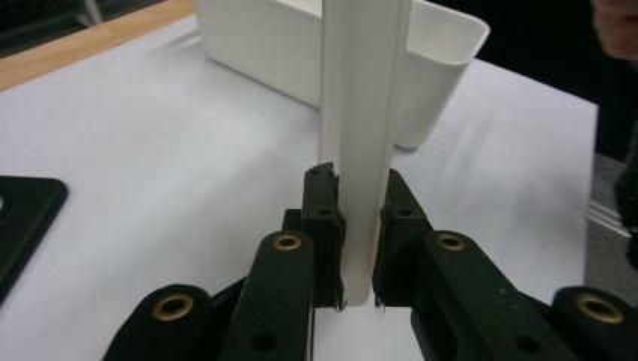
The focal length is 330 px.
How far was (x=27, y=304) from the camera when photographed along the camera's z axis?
0.188 m

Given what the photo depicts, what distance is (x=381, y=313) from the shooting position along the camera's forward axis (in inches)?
8.13

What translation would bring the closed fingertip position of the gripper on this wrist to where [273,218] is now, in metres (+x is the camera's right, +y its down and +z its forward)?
(-0.044, 0.026, 0.131)

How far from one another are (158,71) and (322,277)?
347 mm

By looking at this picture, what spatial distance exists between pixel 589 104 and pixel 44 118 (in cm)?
58.4

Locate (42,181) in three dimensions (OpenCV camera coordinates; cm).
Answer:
(-19.7, 0.0, 23.2)

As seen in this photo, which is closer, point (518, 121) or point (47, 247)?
point (47, 247)

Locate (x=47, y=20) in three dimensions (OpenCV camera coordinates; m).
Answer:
(-1.288, -0.762, 1.539)

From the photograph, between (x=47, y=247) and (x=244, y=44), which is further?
(x=244, y=44)

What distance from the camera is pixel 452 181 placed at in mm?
288

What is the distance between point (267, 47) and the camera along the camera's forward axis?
1.001ft

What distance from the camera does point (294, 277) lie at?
61mm

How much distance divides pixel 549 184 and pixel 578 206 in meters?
0.029

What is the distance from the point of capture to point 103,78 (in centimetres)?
32.9

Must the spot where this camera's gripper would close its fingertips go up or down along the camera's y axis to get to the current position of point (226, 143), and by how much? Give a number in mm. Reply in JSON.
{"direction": "up", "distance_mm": 35}

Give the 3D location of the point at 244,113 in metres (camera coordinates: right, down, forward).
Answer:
(-0.072, -0.065, 0.316)

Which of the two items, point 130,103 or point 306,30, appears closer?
point 306,30

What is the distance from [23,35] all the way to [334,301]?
2.002 metres

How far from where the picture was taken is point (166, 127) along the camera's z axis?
29.4cm

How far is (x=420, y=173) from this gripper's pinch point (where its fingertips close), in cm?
19.5

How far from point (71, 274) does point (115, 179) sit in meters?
0.077

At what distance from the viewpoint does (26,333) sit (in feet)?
0.588

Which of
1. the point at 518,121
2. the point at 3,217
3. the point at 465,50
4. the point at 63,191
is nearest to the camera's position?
the point at 3,217

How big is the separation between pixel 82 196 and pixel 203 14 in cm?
20.3

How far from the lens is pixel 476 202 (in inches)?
10.83

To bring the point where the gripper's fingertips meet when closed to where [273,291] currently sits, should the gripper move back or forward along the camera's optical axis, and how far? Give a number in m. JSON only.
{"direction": "back", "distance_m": 0.055}

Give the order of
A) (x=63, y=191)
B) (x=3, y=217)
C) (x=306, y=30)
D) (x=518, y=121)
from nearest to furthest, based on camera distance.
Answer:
(x=3, y=217) → (x=63, y=191) → (x=306, y=30) → (x=518, y=121)
